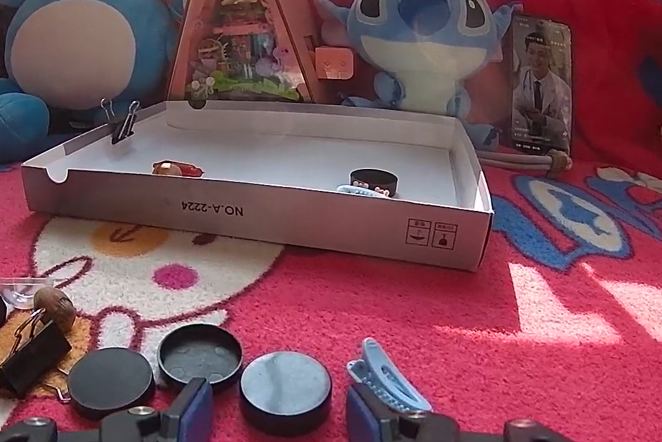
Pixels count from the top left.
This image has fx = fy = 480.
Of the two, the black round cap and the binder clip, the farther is the binder clip.
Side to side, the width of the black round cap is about 0.032 meters.
